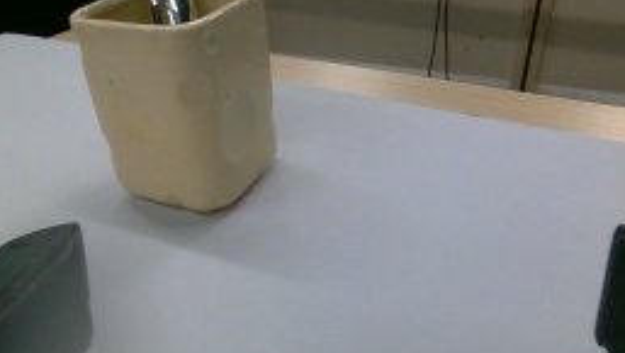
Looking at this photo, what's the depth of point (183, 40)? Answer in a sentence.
The depth at point (183, 40) is 240 mm.
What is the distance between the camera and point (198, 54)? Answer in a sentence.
Looking through the camera, point (198, 54) is about 246 mm away.
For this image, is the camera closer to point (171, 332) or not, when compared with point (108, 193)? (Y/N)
Y
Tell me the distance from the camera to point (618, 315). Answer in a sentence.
The camera sees point (618, 315) at a depth of 85 mm.
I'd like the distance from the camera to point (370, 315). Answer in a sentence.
Relative to the camera, point (370, 315) sits at a depth of 233 mm.
